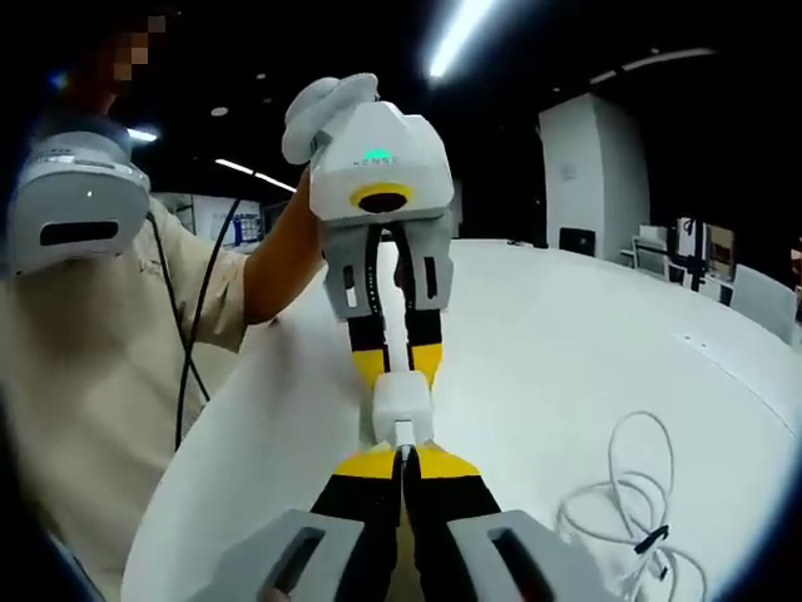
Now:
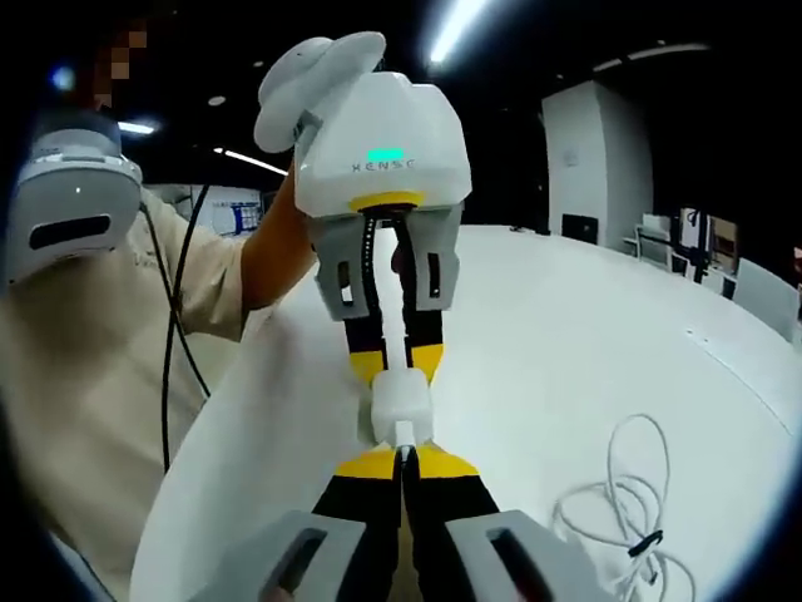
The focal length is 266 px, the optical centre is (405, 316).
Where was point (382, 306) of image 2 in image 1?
[385, 314]
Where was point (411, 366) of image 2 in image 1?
[412, 369]
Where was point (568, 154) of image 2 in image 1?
[566, 168]
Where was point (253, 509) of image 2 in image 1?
[251, 508]
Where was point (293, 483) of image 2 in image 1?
[293, 482]
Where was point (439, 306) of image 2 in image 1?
[436, 306]
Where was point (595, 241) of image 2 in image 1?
[593, 253]
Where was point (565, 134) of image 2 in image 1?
[563, 148]
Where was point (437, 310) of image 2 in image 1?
[435, 310]
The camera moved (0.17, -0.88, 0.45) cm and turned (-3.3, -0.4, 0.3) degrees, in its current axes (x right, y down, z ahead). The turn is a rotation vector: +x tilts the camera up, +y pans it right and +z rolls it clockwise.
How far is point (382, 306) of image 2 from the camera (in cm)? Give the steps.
In image 1: (385, 314)
Lens distortion: small
With the camera's turn undone = (385, 314) rotated by (3.3, 0.4, -0.3) degrees = (387, 299)
Shift in y = 299 - 306 = -7 px, too small to triangulate
Estimated depth: about 38.5 cm
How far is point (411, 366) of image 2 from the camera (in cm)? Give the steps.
In image 1: (412, 369)
Lens distortion: small
With the camera's turn undone = (412, 369) rotated by (3.3, 0.4, -0.3) degrees = (414, 353)
Shift in y = 353 - 366 = -13 px
Pixels from centre = 353 - 316 = 37 px
Depth = (focal length * move down - pixels from centre * move ahead) / shift = (266 * (-0.88) - 37 * 0.45) / (-13) = (-234.08 - 16.65) / (-13) = -250.73 / (-13) = 19.3 cm
